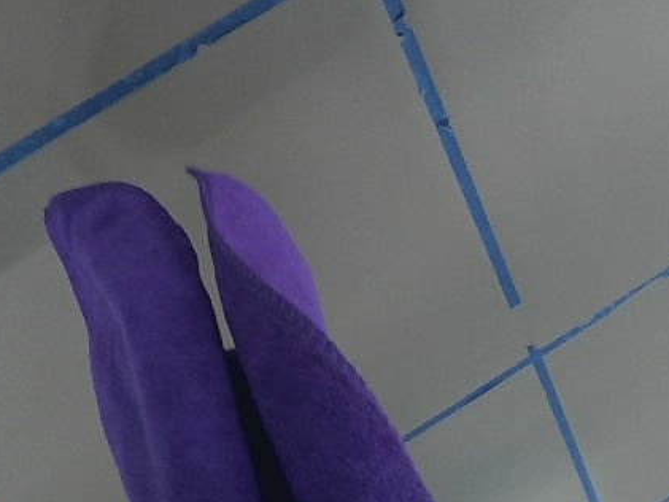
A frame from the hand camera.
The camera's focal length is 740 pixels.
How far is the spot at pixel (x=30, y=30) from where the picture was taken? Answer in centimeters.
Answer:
Approximately 35.3 cm.
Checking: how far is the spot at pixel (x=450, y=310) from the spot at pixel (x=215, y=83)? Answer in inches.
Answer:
It comes to 10.6 in.
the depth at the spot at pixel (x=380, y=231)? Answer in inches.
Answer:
About 19.8 in.
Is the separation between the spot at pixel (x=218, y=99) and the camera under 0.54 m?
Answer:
Yep.
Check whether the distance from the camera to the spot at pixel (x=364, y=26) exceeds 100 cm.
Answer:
Nope.
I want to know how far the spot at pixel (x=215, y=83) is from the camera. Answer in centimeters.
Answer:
Depth: 40.1 cm.
